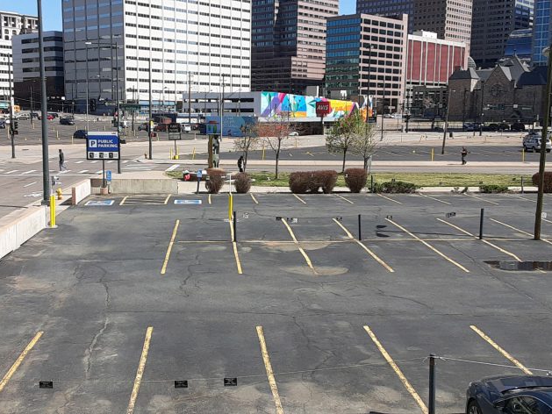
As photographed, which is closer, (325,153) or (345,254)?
(345,254)

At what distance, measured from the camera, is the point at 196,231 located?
24383 mm

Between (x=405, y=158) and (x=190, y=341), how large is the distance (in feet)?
192

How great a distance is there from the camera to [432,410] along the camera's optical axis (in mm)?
9371

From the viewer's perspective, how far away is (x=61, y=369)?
10.9 m

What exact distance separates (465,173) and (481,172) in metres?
2.54

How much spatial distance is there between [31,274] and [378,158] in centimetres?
5441

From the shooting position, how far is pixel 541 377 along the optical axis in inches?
361

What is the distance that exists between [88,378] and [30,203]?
921 inches

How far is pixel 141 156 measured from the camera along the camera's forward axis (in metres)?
67.3

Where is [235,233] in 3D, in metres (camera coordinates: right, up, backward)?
(-1.47, -0.97, -22.48)

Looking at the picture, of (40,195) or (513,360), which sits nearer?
(513,360)

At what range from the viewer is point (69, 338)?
1251cm

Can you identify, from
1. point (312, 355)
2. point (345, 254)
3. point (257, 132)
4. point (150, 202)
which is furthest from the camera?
point (257, 132)

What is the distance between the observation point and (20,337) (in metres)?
12.5

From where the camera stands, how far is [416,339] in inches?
511

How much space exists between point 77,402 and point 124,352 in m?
2.17

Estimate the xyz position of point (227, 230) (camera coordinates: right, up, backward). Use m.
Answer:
(-1.93, -0.93, -24.69)

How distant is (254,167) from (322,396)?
46890 millimetres

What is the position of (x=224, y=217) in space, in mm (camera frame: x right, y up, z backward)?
(-2350, -455, -28002)

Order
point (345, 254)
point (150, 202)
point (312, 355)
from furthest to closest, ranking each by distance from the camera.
point (150, 202) > point (345, 254) > point (312, 355)

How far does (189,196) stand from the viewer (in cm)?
3554

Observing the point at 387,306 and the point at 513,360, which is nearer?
the point at 513,360
